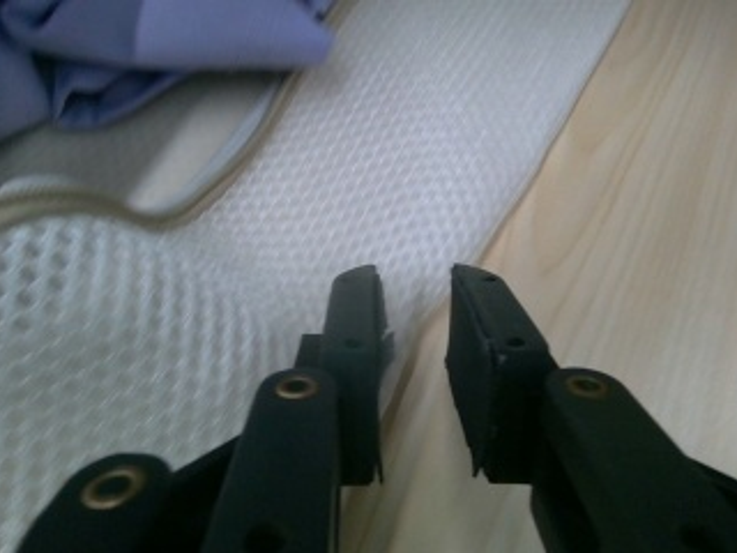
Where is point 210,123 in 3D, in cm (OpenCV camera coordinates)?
(-4.4, -4.3, 14.0)

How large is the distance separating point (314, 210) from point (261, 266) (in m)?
0.026

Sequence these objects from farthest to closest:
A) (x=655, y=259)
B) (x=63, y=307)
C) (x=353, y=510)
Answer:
1. (x=655, y=259)
2. (x=353, y=510)
3. (x=63, y=307)

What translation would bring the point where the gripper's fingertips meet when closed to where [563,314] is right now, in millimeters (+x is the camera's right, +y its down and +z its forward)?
(42, 3, 19)

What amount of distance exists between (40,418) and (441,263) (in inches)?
3.30

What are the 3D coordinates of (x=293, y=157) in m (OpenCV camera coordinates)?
(-0.021, -0.033, 0.141)

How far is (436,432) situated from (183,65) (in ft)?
0.381

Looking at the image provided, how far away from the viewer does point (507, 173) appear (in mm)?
146

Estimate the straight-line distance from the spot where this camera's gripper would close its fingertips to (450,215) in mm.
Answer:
37

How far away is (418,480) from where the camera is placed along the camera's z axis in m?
0.115

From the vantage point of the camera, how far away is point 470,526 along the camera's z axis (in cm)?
11.3

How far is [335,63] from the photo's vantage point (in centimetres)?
15.5

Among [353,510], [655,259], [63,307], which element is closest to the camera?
[63,307]

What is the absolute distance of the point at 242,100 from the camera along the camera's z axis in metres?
0.147

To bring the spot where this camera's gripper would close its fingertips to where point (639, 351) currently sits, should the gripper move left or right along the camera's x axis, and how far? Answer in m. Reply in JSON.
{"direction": "right", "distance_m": 0.062}

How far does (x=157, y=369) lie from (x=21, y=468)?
0.023 meters

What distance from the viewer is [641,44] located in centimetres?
17.2

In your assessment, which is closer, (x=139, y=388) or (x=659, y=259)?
(x=139, y=388)

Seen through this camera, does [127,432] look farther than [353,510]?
No

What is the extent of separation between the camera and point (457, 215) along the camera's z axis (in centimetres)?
13.8

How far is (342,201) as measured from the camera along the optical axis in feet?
0.422

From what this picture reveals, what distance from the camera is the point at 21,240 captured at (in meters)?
0.075

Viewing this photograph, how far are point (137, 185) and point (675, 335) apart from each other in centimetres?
14.5

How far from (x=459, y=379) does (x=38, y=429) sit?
6.7cm

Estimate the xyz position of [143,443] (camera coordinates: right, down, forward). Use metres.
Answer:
(-0.037, 0.028, 0.083)

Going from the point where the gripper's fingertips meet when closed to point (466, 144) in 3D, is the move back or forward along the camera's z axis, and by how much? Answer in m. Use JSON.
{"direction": "forward", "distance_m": 0.035}
